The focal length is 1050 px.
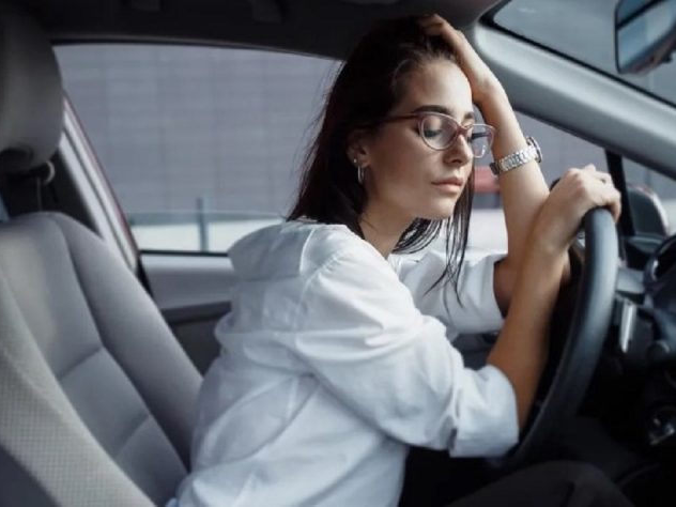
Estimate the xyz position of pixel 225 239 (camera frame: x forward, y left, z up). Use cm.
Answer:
(298, 32, 4)

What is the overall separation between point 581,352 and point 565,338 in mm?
62

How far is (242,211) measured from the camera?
3251 millimetres

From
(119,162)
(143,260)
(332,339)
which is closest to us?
(332,339)

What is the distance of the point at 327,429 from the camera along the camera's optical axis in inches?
48.4

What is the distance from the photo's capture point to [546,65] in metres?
1.58

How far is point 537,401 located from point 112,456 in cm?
67

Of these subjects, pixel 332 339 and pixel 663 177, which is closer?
pixel 332 339

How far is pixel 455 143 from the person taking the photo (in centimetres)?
122

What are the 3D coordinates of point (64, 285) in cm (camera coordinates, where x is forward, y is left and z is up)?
(169, 44, -5)

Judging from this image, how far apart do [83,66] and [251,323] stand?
6.07 ft

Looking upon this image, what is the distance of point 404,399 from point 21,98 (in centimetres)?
79

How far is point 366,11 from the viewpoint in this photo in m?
1.56

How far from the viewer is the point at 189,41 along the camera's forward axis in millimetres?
2151

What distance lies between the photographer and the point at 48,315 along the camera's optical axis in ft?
5.16

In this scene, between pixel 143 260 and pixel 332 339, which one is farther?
pixel 143 260

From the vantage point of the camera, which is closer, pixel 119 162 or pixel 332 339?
pixel 332 339

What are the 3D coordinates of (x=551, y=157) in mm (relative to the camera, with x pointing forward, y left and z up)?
(1443, -291, 131)

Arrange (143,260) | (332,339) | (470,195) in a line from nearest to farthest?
(332,339)
(470,195)
(143,260)

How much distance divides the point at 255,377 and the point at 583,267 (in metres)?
0.41

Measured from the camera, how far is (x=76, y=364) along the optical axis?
5.25ft

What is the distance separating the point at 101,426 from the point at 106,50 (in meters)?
1.27

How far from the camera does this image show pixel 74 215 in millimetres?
2593
